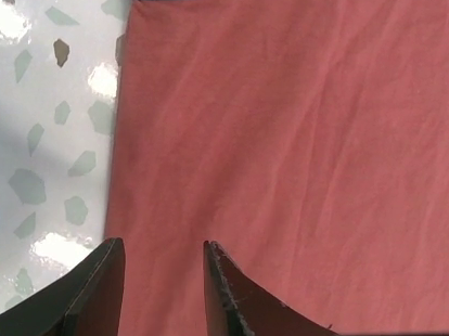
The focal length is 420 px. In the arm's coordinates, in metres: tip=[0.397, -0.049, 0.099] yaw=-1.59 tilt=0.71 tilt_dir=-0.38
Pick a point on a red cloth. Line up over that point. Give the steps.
Red cloth: pixel (322, 119)
Going straight down, the gripper lands at: (122, 196)
Offset right in the image: about 0.121 m
Offset up in the image: about 0.039 m
Image right, in the arm's axes = (cos(yaw), sin(yaw)) = (cos(-1.59), sin(-1.59)) = (-0.019, -1.000)
Image up, in the arm's axes = (-sin(yaw), cos(yaw)) = (1.000, -0.019)
Move = offset right * image right + offset up * image up = 0.121 * (-0.019, -1.000) + 0.039 * (1.000, -0.019) = (0.037, -0.122) m
Target = tip + move = (0.397, -0.049) + (0.037, -0.122) = (0.434, -0.171) m
Distance to move = sqrt(0.037^2 + (-0.122)^2) = 0.127 m
Lined up already (within 0.02 m)? 0.127 >= 0.02, so no
